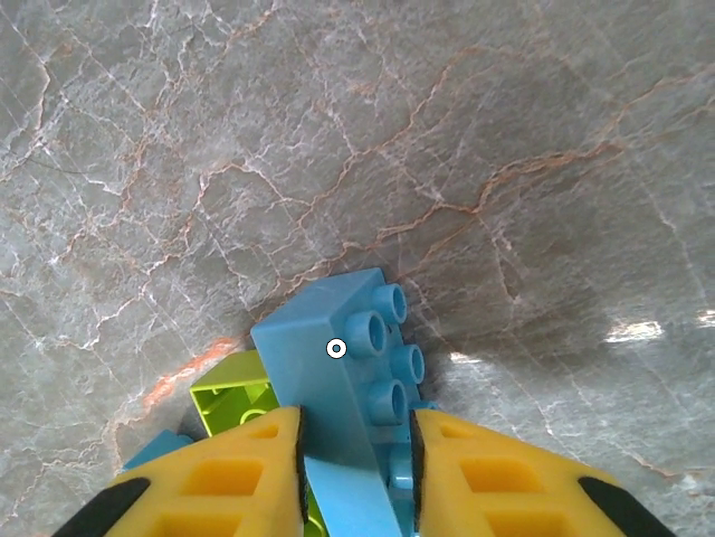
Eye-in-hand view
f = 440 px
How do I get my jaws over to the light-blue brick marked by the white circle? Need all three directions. 0.5 centimetres to the left, 2.2 centimetres up, 0.1 centimetres back
